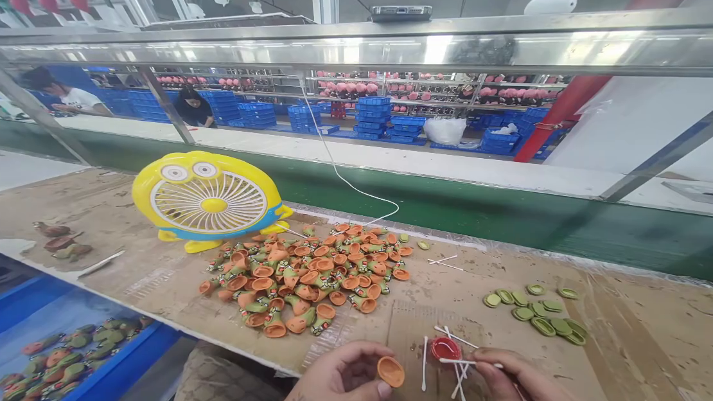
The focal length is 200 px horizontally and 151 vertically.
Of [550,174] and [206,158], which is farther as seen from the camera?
[550,174]

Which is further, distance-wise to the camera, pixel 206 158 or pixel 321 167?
pixel 321 167

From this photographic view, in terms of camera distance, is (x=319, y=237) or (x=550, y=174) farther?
(x=550, y=174)

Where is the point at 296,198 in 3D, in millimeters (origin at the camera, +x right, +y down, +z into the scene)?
(-204, -8, 687)

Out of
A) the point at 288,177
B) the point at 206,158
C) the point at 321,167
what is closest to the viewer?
the point at 206,158

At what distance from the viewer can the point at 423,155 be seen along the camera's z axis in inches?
44.39

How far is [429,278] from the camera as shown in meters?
0.409

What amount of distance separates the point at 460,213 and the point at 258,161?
0.935 metres

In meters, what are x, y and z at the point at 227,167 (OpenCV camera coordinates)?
(-0.239, -0.081, 0.379)

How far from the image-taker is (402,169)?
3.094 ft

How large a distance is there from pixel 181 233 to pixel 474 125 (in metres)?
5.791

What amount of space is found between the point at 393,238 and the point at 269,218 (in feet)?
1.013

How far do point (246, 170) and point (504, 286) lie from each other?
602 mm

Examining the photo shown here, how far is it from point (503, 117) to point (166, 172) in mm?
6712

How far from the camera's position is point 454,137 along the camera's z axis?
3.485 meters

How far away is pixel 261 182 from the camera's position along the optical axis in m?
0.429

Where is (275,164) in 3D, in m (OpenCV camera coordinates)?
(-0.380, -0.218, 0.958)

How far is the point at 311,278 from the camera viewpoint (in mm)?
350

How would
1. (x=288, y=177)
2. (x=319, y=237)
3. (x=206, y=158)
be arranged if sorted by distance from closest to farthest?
(x=206, y=158), (x=319, y=237), (x=288, y=177)

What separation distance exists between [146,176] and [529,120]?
15.076ft

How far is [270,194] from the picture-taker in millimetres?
453

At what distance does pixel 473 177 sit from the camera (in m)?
0.881

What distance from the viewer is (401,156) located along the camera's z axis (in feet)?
3.636
